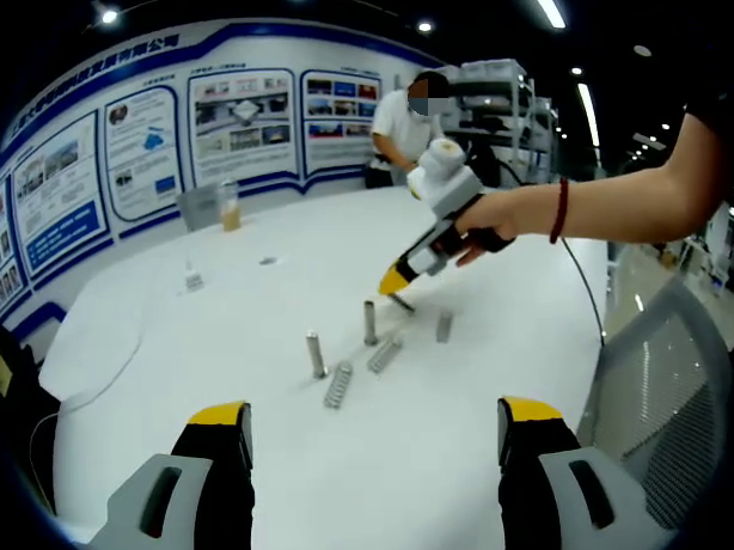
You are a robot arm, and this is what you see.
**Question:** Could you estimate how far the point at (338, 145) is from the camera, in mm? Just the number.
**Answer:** 2301

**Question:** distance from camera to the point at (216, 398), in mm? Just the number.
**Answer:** 218

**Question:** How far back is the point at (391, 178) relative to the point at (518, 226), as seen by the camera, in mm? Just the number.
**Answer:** 1333

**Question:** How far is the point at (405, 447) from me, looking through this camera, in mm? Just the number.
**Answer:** 177

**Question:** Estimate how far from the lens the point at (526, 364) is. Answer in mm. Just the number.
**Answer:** 244

